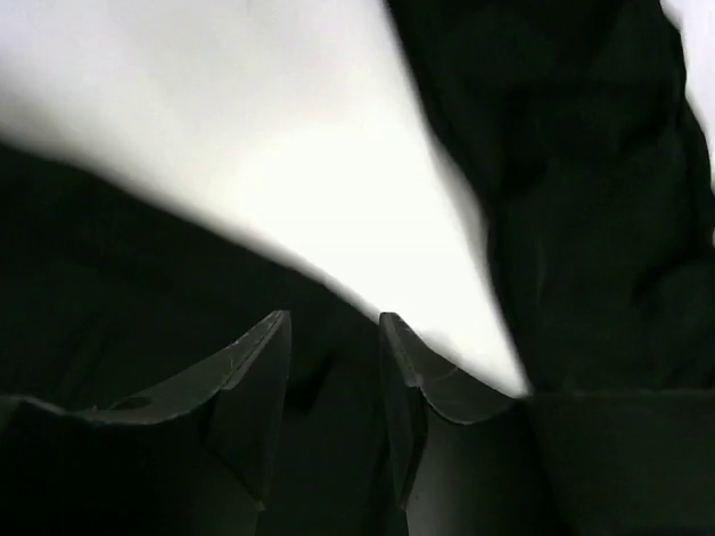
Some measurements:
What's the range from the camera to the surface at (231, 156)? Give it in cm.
26.7 centimetres from the camera.
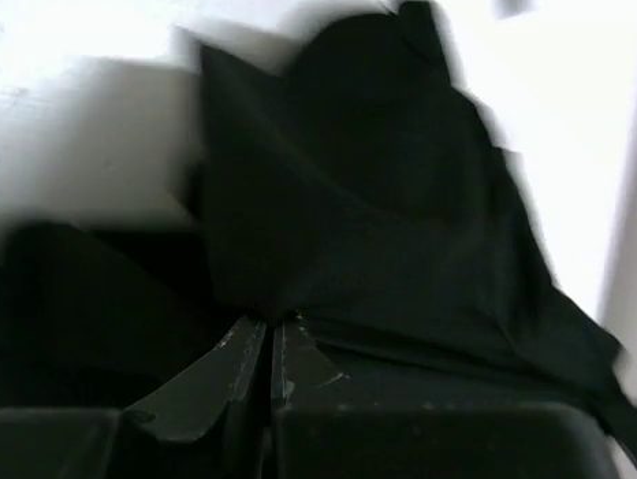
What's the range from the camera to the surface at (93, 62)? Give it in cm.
28.5 centimetres from the camera.
